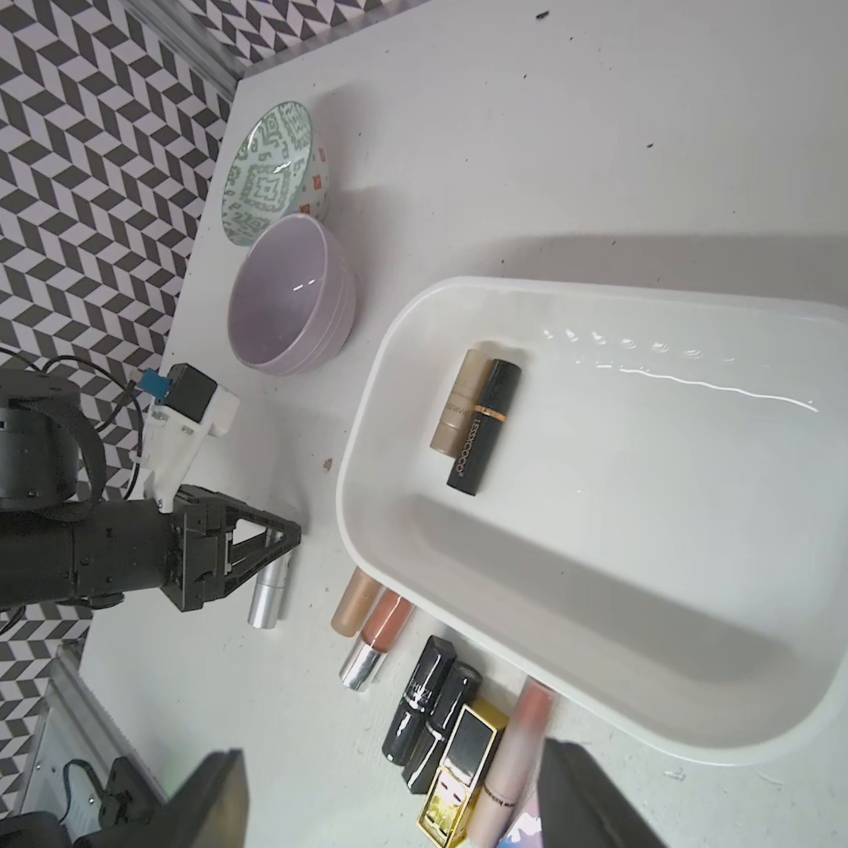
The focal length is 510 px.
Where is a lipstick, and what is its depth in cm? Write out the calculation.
Pixel: (421, 693)
Edge pixels: (390, 761), (445, 639)
Size in the image = sqrt((445 - 390)^2 + (761 - 639)^2) = 134 px
Actual size: about 7.6 cm
Depth = focal length * actual size / size in the image = 510 * 7.6 / 134 = 28.9 cm
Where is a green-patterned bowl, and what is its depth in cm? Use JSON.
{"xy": [279, 165], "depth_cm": 47.0}
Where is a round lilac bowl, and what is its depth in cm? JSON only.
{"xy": [294, 292], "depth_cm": 44.4}
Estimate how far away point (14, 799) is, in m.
0.682
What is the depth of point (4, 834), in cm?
39.3
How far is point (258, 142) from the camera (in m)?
0.469
